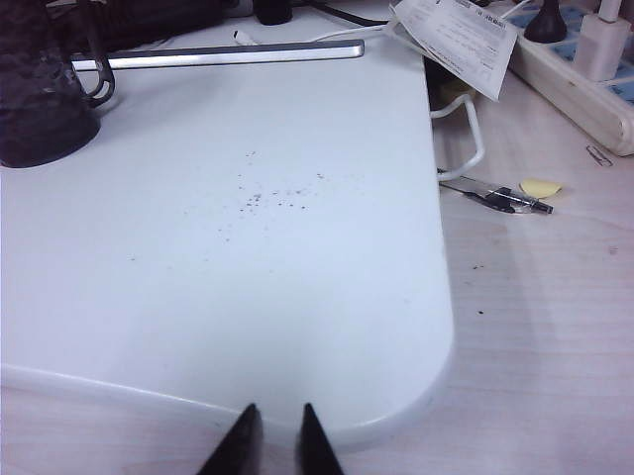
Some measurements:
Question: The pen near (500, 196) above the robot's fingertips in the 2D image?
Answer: yep

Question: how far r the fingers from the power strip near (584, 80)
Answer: about 0.37 meters

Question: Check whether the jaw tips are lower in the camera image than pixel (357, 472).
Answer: nope

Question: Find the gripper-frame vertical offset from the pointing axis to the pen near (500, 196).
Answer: 0.05 meters down

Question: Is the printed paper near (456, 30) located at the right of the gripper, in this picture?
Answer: yep

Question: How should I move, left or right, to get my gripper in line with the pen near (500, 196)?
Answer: right

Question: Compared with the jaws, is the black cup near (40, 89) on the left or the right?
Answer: left

